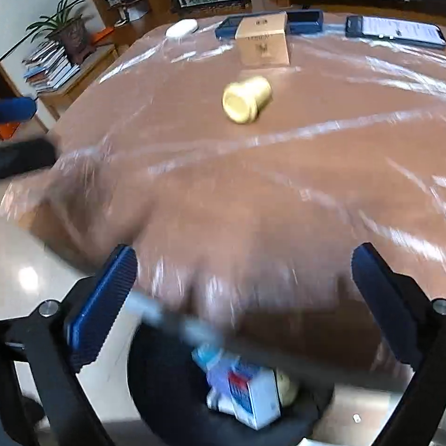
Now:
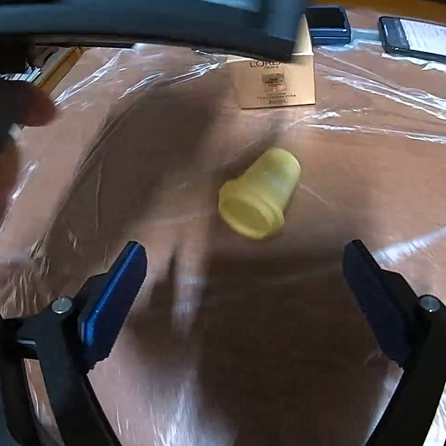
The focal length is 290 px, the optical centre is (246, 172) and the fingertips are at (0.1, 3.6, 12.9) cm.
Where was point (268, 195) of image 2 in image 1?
[248, 91]
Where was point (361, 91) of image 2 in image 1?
[322, 58]
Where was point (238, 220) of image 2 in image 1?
[231, 107]
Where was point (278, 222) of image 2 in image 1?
[253, 109]
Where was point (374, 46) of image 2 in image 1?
[339, 34]
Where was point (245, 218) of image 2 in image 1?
[234, 104]
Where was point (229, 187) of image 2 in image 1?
[228, 88]
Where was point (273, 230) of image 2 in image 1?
[249, 115]
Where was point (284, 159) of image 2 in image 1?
[261, 79]
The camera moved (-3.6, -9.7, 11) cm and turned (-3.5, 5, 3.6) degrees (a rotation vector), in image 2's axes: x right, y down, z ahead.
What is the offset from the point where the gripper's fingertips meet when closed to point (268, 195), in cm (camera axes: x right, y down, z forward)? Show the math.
Same point in image 1: (248, 91)
Lens distortion: small
Without the rotation = (248, 91) rotated by (3.5, -5, -3.6) degrees = (217, 72)
Parallax in y = 72 − 195 = -123 px
Pixels from centre = 72 − 172 = -100 px
Depth = (focal length × move down − pixels from centre × move ahead) ÷ parallax = (290 × (-9.7) − (-100) × 11) ÷ (-123) = (-2813 − (-1100)) ÷ (-123) = -1713 ÷ (-123) = 13.9 cm
Right of the camera = (x − centre x) × depth ÷ focal length = (268 − 246) × 13.9 ÷ 290 = 1.1 cm
Down from the camera = (y − centre y) × depth ÷ focal length = (195 − 172) × 13.9 ÷ 290 = 1.1 cm
Offset = (right, down, depth) − fingertips = (1.1, 1.1, 13.9) − (0.1, 3.6, 12.9) = (1.0, -2.5, 1.0) cm
Between the fingers? no
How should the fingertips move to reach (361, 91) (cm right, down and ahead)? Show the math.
Same point in image 1: (322, 58)
Lens distortion: large, but it mostly cancels out here
Without the rotation = (322, 58) rotated by (3.5, -5, -3.6) degrees = (289, 35)
Parallax in x = 289 − 361 = -72 px
Pixels from centre = 289 − 246 = 43 px
Depth = (focal length × move right − pixels from centre × move ahead) ÷ parallax = (290 × (-3.6) − 43 × 11) ÷ (-72) = (-1044 − 473) ÷ (-72) = -1517 ÷ (-72) = 21.1 cm
Right of the camera ≈ 9.2 cm
Down from the camera ≈ -6.4 cm
Offset = (right, down, depth) − fingertips = (9.2, -6.4, 21.1) − (0.1, 3.6, 12.9) = (9.1, -10.0, 8.2) cm
Between the fingers? no
